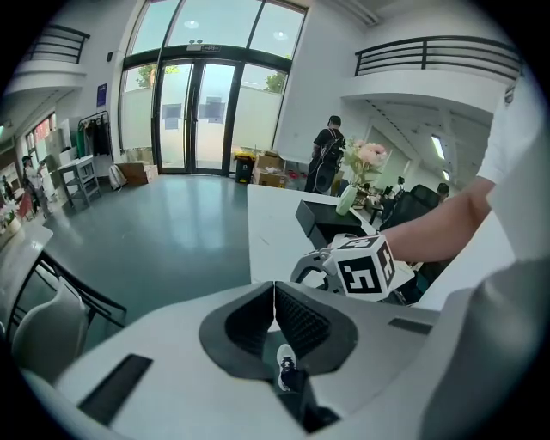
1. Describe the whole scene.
A wide-angle view shows a bright, high-ceilinged indoor space with a smooth floor, white tables and tall glass doors at the back. A black gripper is in the foreground, and an arm reaches in from the right near a patterned cube and a vase of flowers. Other people can be seen further back in the room.
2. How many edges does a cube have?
A cube has twelve edges.
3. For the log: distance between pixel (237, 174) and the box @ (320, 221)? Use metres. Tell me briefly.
Best guess: 2.55 m.
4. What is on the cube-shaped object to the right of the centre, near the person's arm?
It has black and white square marker patterns on its faces.
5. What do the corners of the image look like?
The corners are dark, leaving a rounded view in the middle.
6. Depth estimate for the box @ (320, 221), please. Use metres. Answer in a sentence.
The depth is 0.44 m.
